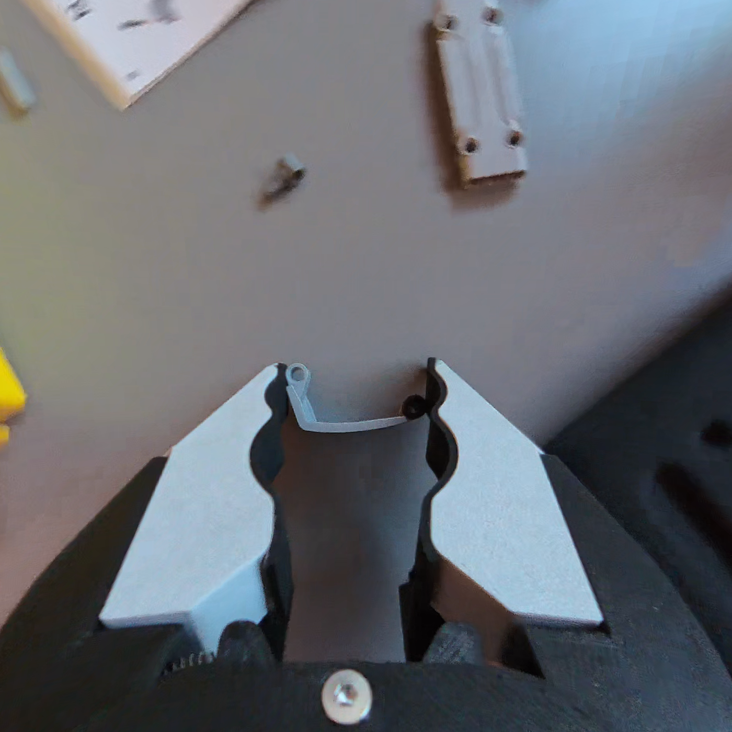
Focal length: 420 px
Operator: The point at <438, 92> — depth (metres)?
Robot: Approximately 0.173 metres
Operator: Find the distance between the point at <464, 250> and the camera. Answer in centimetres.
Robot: Approximately 16.3 centimetres
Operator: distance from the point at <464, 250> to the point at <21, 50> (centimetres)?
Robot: Approximately 19.2 centimetres
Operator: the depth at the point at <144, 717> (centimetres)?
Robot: Approximately 4.4 centimetres
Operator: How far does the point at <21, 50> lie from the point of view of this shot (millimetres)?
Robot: Approximately 178 millimetres
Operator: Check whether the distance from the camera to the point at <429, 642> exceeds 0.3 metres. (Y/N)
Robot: N
